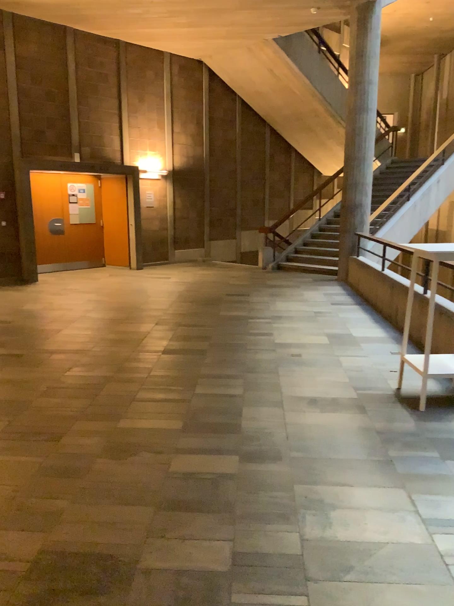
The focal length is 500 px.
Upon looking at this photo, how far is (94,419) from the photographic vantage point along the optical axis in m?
3.54

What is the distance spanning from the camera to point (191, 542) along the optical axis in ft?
7.41

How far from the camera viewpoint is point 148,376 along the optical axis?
4.37m

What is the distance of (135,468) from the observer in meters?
2.88

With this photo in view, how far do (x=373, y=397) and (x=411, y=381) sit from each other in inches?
18.2

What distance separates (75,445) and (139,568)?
1215mm

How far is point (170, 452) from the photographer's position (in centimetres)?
307

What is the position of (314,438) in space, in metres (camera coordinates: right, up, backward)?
(0.57, -0.92, -3.26)

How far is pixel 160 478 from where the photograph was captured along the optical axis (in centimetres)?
278

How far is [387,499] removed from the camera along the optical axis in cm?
259

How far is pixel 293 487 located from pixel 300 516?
245 mm

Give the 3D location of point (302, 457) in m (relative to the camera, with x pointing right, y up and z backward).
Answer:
(0.46, -0.96, -3.02)

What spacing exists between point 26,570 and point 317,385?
2.64 meters

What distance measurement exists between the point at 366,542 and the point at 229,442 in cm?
112

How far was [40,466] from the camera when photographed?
2908 mm

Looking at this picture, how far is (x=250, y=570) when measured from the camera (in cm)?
210

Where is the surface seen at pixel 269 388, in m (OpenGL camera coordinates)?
(0.36, -0.75, -4.11)
